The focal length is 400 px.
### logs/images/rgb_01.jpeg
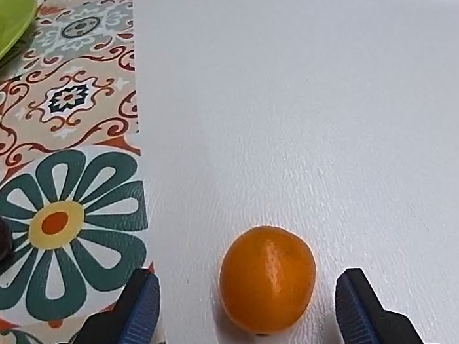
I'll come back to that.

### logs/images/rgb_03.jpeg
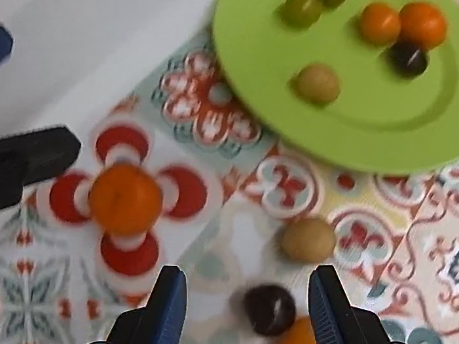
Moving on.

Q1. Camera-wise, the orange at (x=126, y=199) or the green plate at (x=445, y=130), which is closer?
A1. orange

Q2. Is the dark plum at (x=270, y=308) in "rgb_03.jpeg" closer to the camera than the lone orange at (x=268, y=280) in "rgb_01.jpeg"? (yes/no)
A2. No.

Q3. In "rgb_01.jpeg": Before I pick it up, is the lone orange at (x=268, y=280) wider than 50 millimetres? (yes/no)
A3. No.

